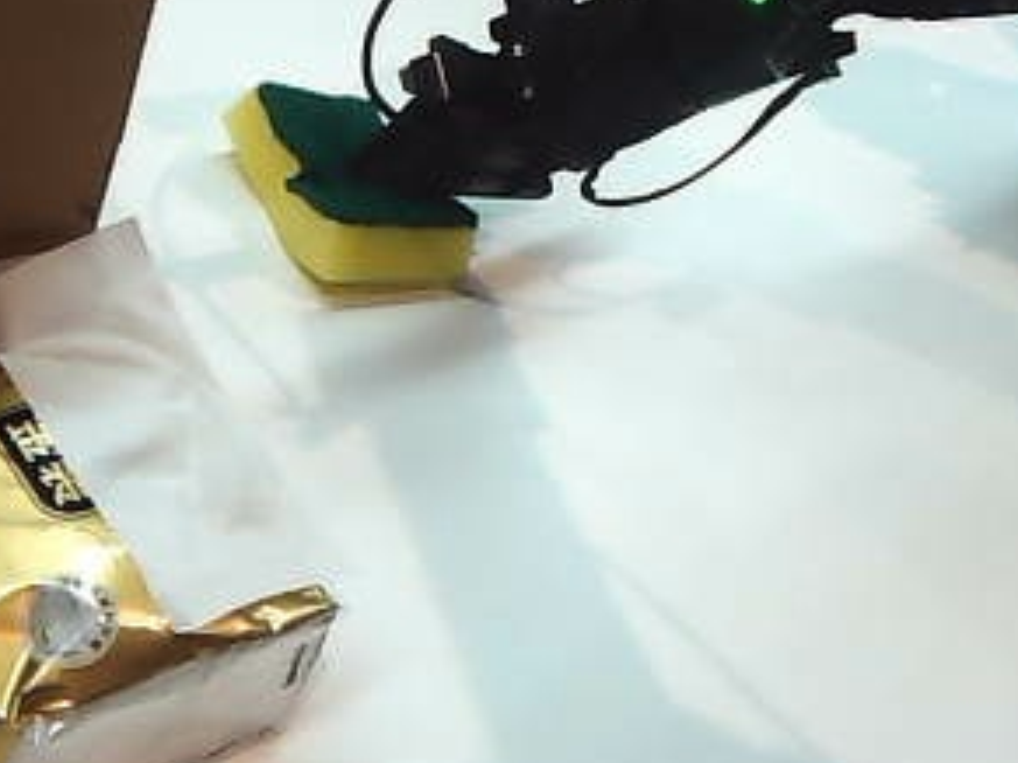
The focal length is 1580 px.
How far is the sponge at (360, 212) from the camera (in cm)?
63.9
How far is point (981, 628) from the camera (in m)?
0.602
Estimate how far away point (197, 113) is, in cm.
68.2
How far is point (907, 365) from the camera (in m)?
0.726
